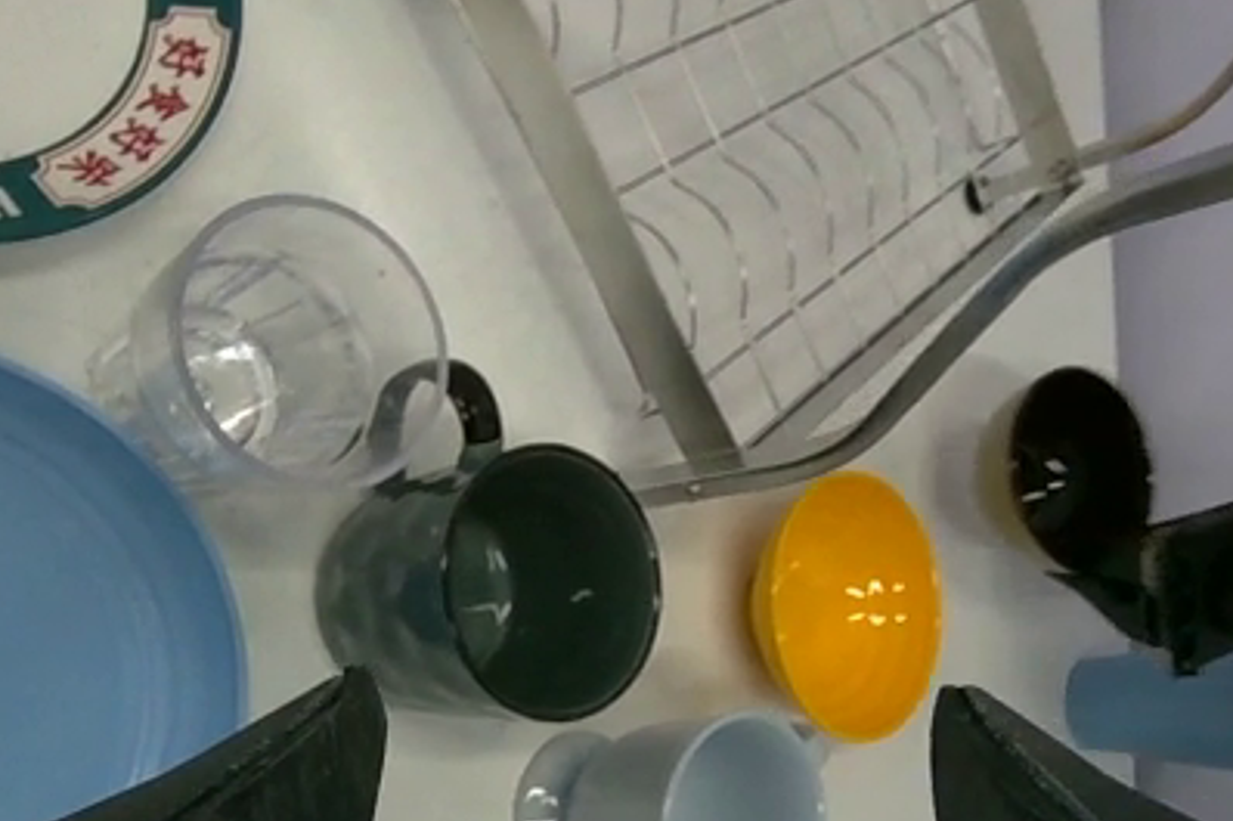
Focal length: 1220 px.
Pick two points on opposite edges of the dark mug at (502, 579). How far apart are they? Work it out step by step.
Physical span ≈ 10.0 cm
Edges: (417, 706), (586, 457)
Span in pixels = sqrt((586 - 417)^2 + (706 - 457)^2) = 301 px
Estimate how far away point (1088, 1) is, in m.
0.90
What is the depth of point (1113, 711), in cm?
77.0
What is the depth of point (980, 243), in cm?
75.8
